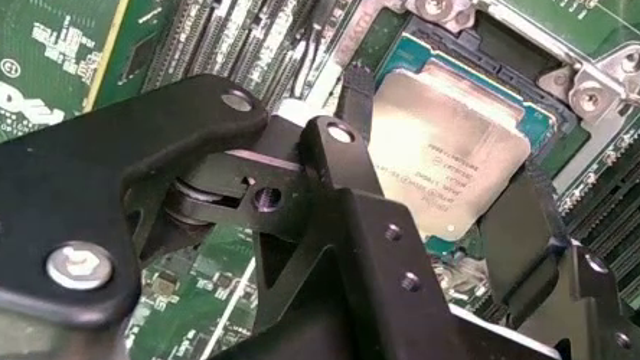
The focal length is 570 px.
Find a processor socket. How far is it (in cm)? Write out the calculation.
Position in the image: (449, 146)
Opposite edges: (375, 99), (500, 192)
Size in pixels = √((500 - 375)² + (192 - 99)²) = 156 px
True size ≈ 4.2 cm
Distance from the camera = focal length · true size / size in pixels = 570 · 4.2 / 156 = 15.3 cm
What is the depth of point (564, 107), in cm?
14.8
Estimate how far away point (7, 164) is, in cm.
6.7
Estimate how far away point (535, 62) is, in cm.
14.5
